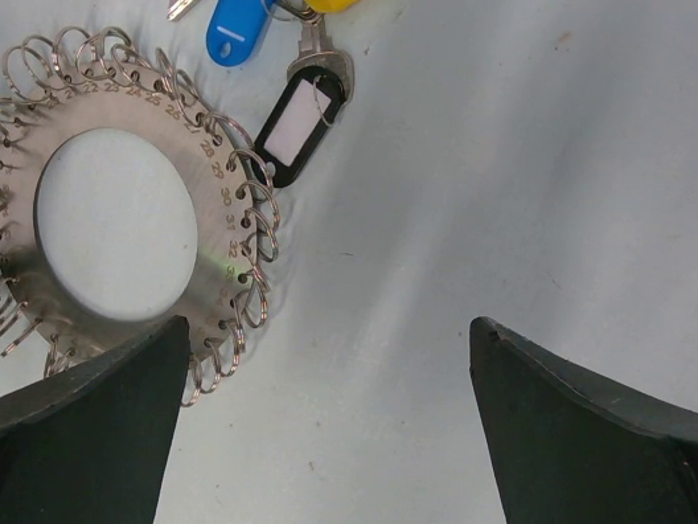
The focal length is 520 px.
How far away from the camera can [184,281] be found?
21.9 centimetres

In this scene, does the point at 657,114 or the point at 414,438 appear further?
the point at 414,438

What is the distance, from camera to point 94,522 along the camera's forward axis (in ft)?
0.293

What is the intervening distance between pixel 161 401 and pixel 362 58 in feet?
0.435

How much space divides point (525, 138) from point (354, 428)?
128 mm

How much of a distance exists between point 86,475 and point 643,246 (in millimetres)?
171

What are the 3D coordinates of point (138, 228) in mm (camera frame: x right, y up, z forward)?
(-91, 15, 221)

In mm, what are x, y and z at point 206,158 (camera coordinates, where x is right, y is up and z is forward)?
(-57, 42, 207)

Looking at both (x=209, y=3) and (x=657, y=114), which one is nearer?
(x=657, y=114)

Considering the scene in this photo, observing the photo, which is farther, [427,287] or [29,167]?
[29,167]

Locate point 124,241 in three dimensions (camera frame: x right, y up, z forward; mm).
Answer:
(-99, 9, 223)

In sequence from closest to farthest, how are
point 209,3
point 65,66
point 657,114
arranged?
point 657,114, point 209,3, point 65,66

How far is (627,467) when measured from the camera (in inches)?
2.79

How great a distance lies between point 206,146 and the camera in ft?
0.675

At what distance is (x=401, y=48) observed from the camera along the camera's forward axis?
18.1cm

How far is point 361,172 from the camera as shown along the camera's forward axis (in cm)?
19.2

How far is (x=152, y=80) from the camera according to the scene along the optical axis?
20.7 centimetres

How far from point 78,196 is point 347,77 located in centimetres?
13.2

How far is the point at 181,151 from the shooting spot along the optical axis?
209 mm

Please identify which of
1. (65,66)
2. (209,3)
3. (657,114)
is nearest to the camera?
(657,114)

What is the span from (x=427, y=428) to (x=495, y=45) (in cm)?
14.1

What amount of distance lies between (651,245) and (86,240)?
22.5 cm

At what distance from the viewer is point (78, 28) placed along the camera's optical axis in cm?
21.1
